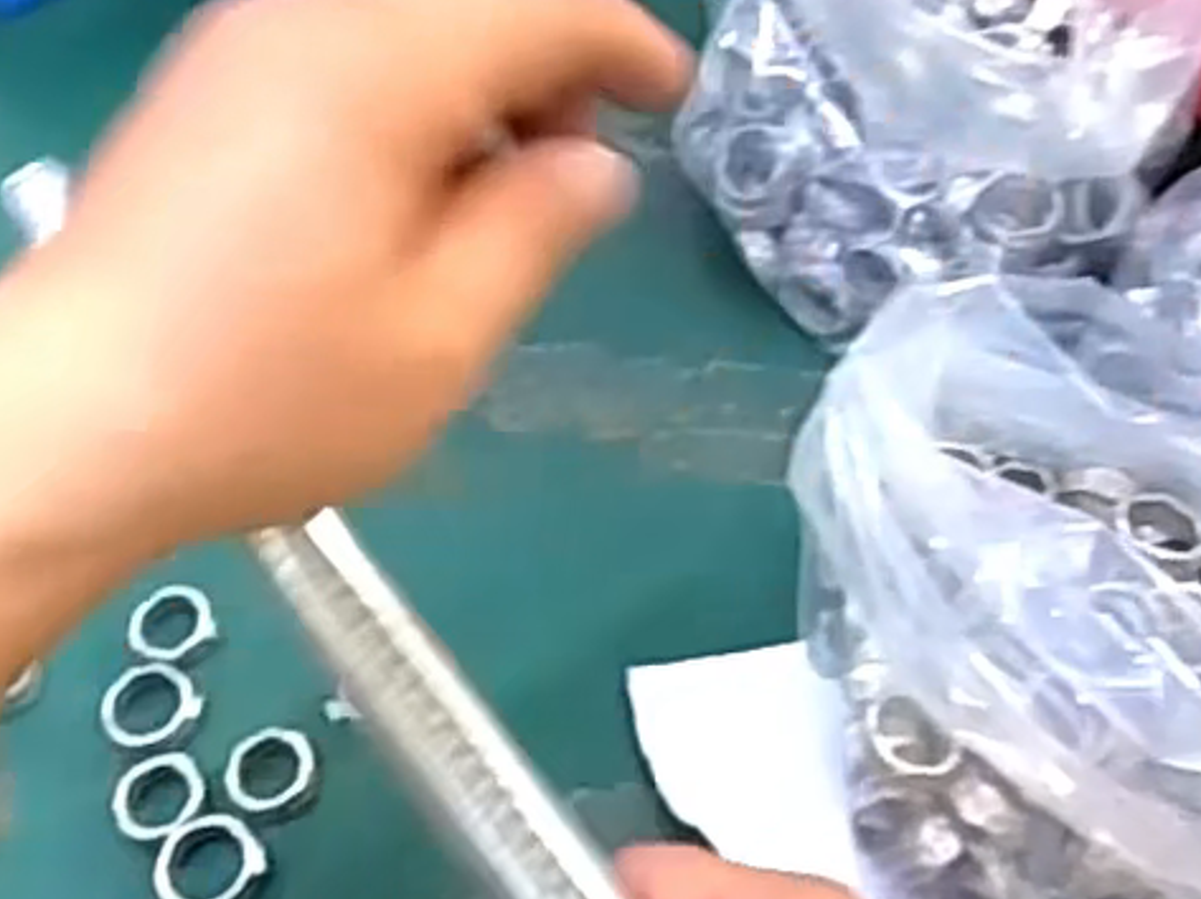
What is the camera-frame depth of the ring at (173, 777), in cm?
36.4
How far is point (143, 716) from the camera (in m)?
0.377
